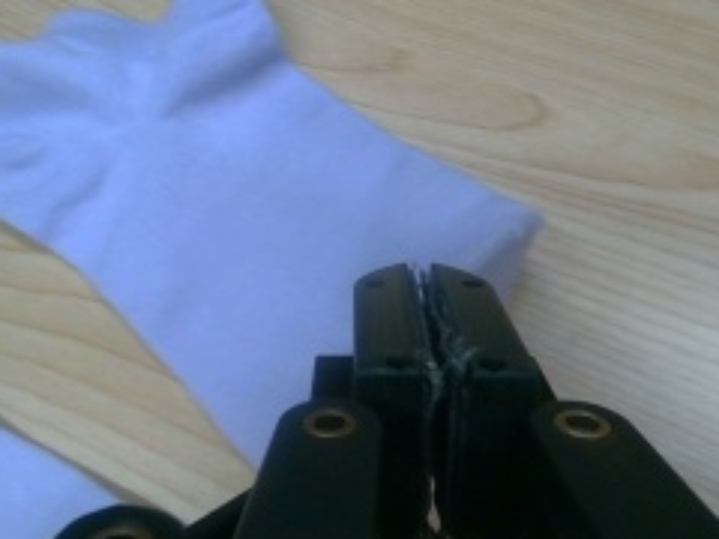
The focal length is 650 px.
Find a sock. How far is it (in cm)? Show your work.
Pixel: (160, 151)
Opposite edges: (114, 307), (322, 87)
Size in the image = sqrt((322 - 114)**2 + (307 - 87)**2) = 303 px
Actual size ~ 8.2 cm
Distance = focal length * actual size / size in the image = 650 * 8.2 / 303 = 17.6 cm
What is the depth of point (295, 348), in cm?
15.8
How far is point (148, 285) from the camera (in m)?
0.168
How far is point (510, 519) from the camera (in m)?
0.078
